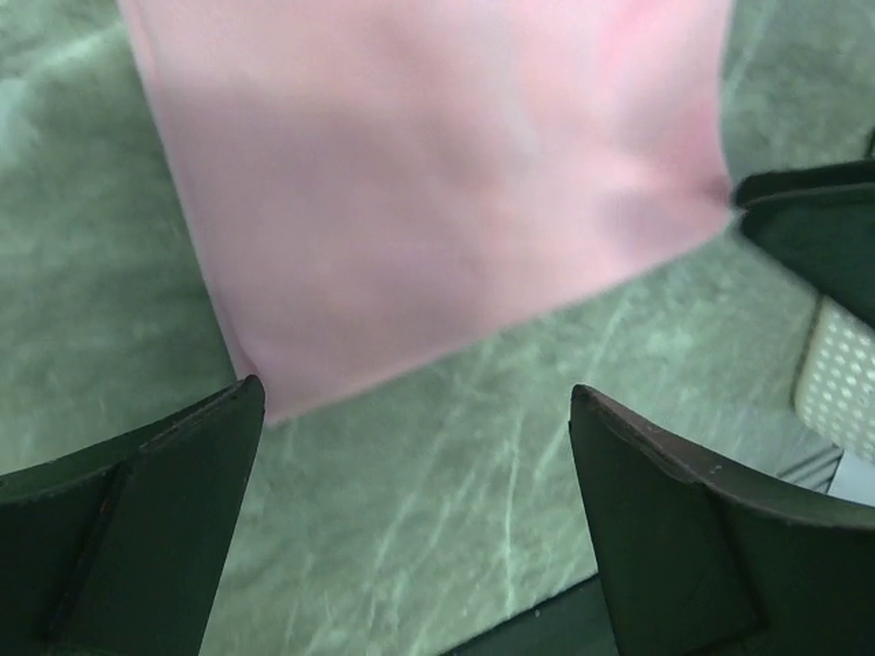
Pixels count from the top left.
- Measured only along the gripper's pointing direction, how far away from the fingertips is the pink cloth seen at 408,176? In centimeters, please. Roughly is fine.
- 7 cm
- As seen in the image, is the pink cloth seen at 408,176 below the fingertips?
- No
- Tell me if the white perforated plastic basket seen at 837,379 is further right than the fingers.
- Yes
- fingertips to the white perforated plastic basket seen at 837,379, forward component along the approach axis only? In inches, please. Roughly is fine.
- 6 in
